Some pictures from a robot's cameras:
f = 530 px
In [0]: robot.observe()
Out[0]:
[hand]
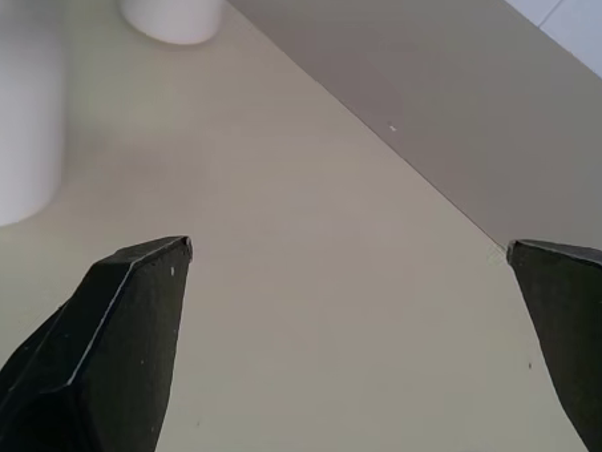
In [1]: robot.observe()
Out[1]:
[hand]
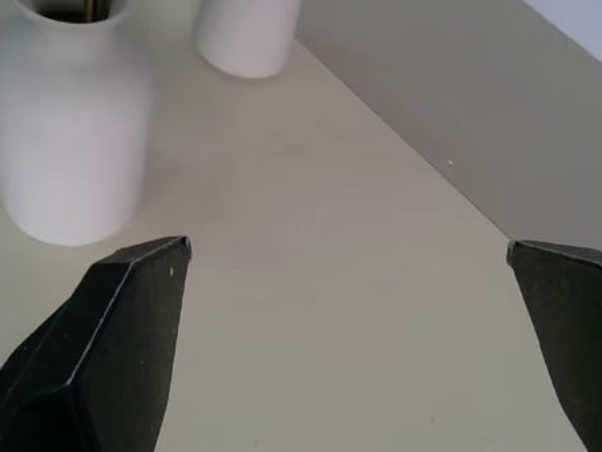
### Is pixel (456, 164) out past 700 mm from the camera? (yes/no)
no

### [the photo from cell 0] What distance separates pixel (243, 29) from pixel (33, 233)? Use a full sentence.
The distance separating pixel (243, 29) and pixel (33, 233) is roughly 279 mm.

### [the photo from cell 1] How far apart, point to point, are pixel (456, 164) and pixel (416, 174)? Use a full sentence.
A string stretched from pixel (456, 164) to pixel (416, 174) would measure 57 mm.

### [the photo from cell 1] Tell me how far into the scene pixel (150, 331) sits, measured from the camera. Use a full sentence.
Pixel (150, 331) sits 82 mm from the camera.

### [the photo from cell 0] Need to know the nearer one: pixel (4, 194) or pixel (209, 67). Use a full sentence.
Comparing pixel (4, 194) and pixel (209, 67), the smaller distance from the camera belongs to pixel (4, 194).

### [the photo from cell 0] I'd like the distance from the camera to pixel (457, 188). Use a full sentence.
The scene depth at pixel (457, 188) is 483 mm.

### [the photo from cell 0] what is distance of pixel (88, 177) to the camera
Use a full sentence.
From the lens, pixel (88, 177) is about 324 mm away.

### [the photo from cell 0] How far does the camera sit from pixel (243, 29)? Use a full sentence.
The camera sees pixel (243, 29) at a depth of 478 mm.

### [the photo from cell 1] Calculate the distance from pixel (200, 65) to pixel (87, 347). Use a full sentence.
The 3D distance between pixel (200, 65) and pixel (87, 347) comes to 411 mm.

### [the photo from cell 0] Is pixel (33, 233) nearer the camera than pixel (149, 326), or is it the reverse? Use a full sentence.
Between pixel (33, 233) and pixel (149, 326), the one closer to the camera is pixel (149, 326).

